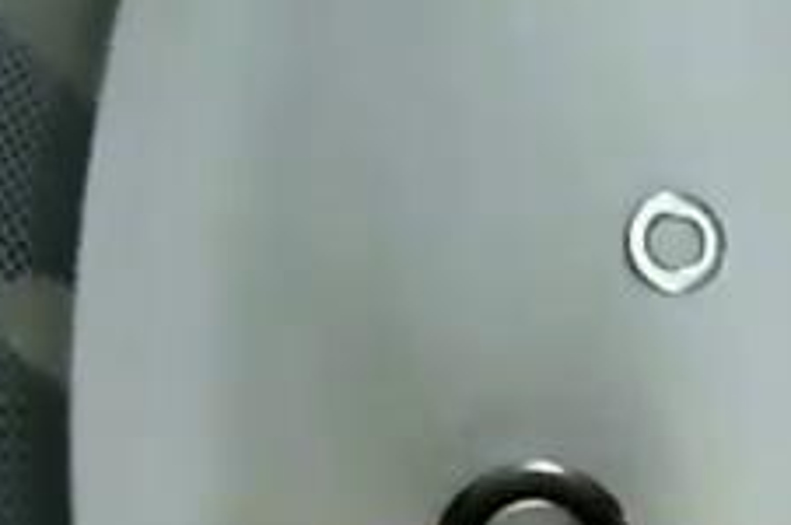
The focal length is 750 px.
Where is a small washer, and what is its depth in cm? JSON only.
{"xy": [663, 211], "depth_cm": 14.1}
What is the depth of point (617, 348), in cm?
13.5
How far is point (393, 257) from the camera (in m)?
0.142
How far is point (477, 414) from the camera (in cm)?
13.4
